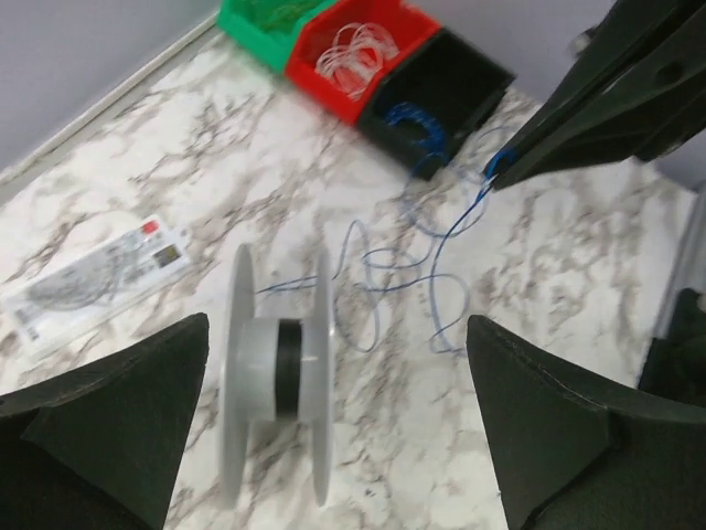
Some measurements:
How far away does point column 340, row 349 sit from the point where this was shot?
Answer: 46.4 centimetres
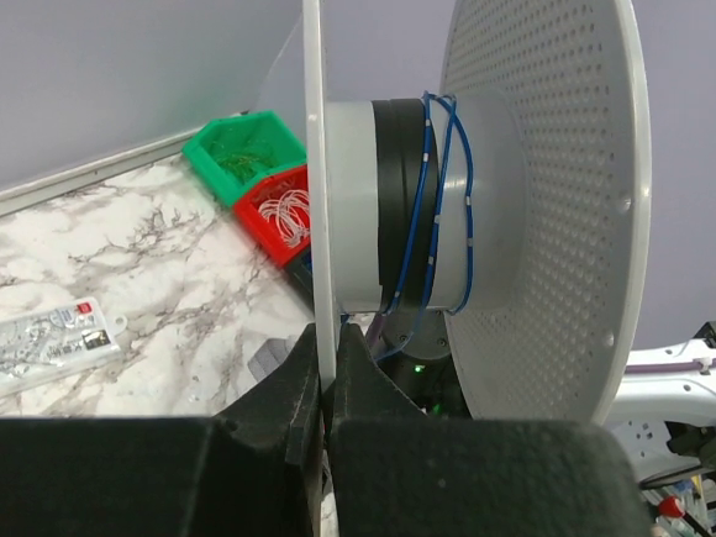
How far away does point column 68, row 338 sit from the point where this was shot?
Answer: 51.1 centimetres
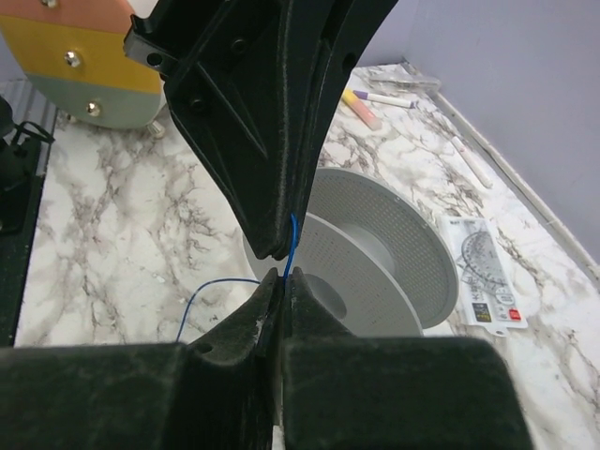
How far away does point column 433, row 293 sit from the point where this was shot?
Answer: 33.0 centimetres
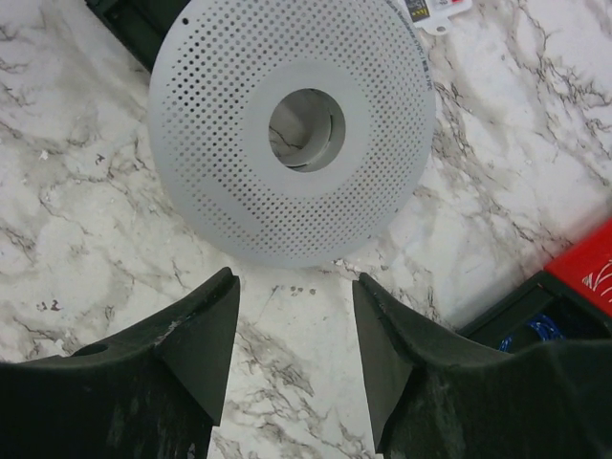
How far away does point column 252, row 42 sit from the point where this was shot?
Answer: 22.7 centimetres
